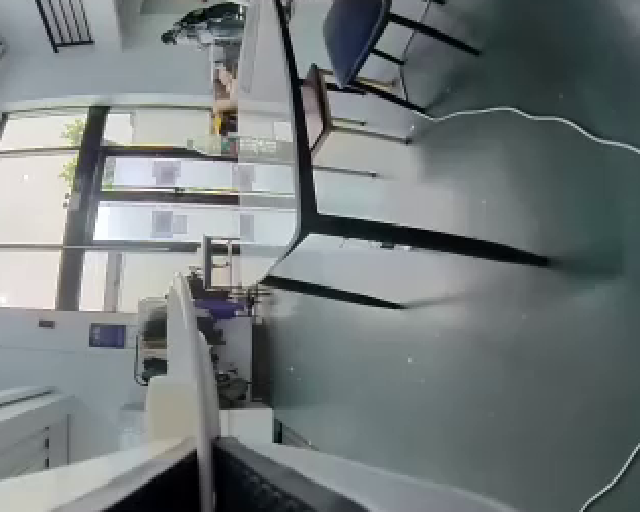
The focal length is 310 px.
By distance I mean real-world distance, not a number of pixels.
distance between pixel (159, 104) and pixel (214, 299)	11.4 feet.
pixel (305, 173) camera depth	2.2 feet.
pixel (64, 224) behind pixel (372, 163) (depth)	5.3 feet.
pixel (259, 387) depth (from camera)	11.3 feet.
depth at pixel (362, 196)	6.1 feet.
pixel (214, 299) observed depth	11.4 feet.
